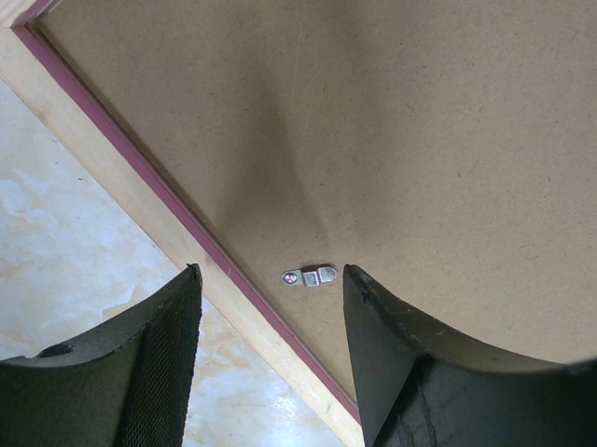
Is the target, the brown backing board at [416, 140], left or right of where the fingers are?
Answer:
right
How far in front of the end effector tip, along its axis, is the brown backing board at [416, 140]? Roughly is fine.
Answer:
around 0.03 m
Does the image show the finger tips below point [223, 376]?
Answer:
no
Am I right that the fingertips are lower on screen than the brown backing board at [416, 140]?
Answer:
yes
